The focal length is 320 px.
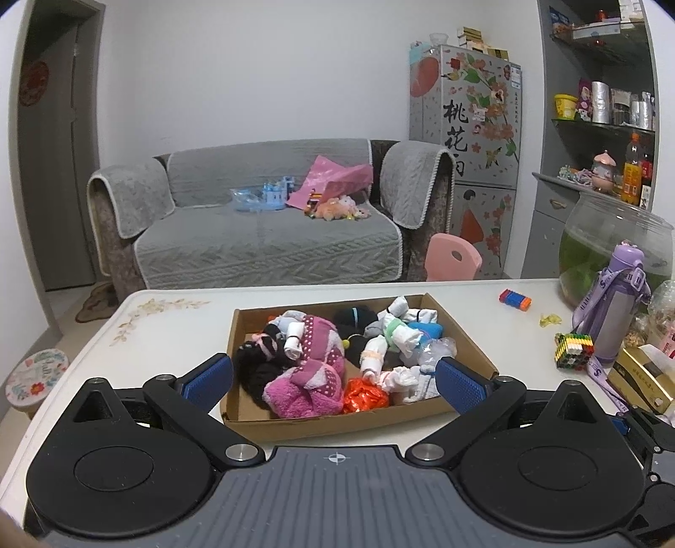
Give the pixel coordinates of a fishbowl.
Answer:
[612, 245]

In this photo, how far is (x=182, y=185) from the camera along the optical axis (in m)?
1.59

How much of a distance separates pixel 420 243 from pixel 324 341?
3.387 ft

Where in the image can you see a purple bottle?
[618,308]

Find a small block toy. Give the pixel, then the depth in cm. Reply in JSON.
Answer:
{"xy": [515, 299], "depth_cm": 59.1}

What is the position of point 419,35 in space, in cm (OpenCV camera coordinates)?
(52.1, -158.0, 146.1)

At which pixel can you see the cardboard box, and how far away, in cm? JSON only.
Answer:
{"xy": [338, 422], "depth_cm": 31.4}

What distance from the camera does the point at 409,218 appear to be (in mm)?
1248

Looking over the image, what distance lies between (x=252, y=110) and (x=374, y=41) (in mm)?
862

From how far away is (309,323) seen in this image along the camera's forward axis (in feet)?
1.32

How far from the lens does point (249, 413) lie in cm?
35.1

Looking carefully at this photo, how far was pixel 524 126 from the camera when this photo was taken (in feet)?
4.22

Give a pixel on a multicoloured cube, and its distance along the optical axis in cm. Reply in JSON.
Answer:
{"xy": [575, 351], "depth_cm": 37.5}

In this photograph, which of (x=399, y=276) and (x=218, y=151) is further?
(x=218, y=151)

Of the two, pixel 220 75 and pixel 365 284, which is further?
pixel 220 75

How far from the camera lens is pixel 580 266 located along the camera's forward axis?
0.52 meters

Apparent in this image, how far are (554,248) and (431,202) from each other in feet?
2.11

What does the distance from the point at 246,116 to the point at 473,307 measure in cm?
166.5

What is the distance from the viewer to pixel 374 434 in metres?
0.34

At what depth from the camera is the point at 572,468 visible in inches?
1.73

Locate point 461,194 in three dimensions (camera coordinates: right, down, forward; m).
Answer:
(0.621, -0.463, 1.439)

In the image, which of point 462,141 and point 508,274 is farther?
point 508,274
